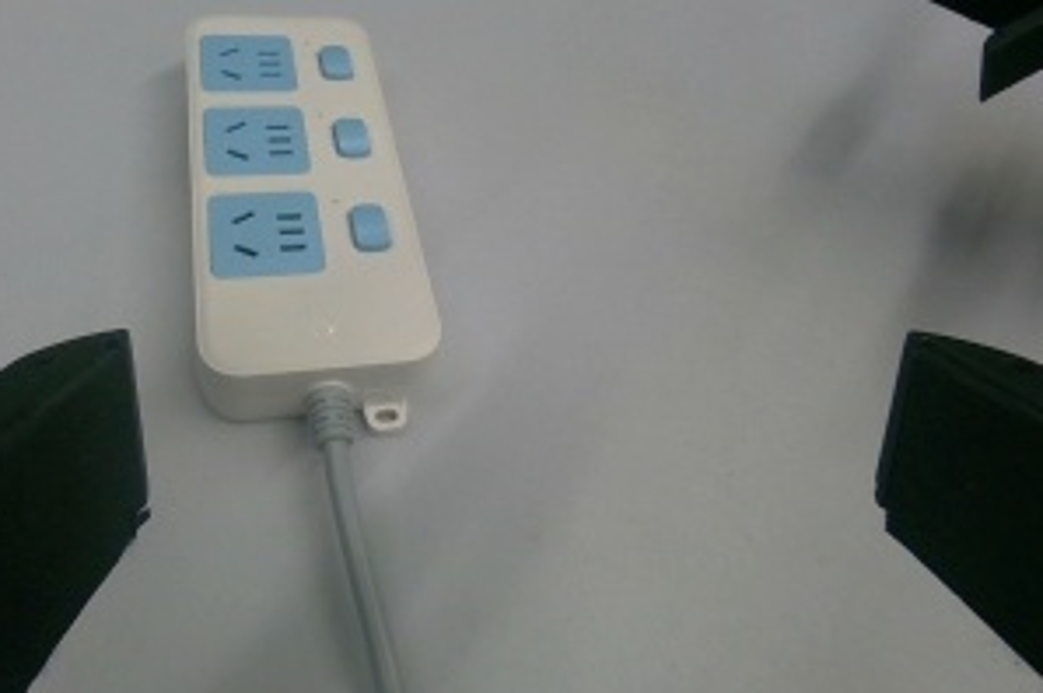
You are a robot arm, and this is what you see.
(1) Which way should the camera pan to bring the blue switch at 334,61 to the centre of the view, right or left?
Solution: Left
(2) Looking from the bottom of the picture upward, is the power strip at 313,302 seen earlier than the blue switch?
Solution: Yes
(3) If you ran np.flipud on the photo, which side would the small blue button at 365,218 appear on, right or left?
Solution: Left
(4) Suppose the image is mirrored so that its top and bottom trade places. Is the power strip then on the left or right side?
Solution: Left
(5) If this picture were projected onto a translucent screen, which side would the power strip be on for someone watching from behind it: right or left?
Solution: Right
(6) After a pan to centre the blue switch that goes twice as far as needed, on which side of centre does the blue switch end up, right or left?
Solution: Right
